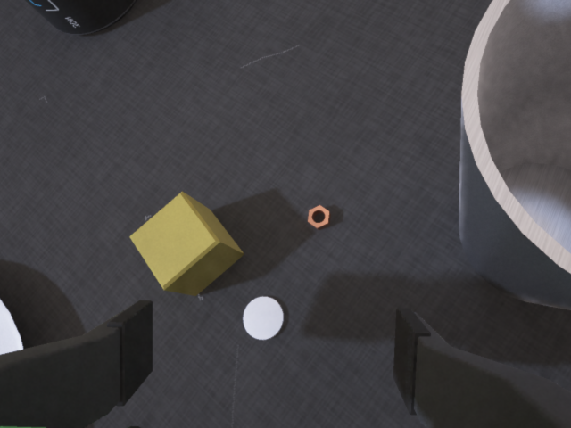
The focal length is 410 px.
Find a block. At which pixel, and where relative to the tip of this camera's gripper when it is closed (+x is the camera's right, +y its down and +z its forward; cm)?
(186, 246), offset (-3.8, -3.2, 2.7)

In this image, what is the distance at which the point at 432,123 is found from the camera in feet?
0.629

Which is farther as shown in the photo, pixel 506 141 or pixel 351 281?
pixel 351 281

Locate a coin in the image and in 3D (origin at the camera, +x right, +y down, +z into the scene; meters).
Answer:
(263, 317), at (-0.010, 0.047, 0.185)

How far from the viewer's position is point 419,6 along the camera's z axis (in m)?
0.211

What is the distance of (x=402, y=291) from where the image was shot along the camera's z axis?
0.174 metres

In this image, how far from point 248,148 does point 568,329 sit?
0.164 metres

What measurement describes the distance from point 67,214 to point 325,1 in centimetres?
18.8

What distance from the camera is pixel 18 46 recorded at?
283 mm

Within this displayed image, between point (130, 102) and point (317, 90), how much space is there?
11.2 centimetres

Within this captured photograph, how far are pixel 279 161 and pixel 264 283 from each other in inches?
2.44

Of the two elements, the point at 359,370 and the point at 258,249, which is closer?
the point at 359,370

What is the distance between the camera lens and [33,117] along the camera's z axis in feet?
0.855

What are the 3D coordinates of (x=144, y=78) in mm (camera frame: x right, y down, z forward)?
(-84, -81, 247)

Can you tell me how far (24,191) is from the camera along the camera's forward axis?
24.6cm

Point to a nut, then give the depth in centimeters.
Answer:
(316, 211), 19.1 centimeters

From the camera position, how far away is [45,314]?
8.59 inches

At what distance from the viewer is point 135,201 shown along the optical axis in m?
0.223

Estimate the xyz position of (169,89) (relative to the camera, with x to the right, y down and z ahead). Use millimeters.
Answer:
(-67, -72, 239)

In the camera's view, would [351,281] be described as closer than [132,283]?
Yes
